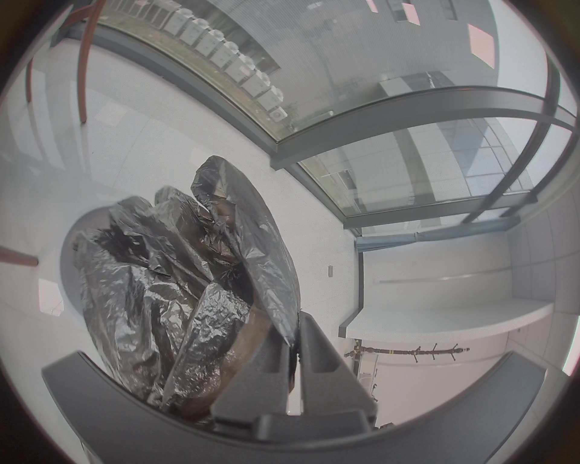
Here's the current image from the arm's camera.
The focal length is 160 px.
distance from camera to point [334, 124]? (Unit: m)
0.70
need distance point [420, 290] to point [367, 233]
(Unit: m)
1.31
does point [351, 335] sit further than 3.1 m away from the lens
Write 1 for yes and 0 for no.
0
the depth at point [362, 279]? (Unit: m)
2.58
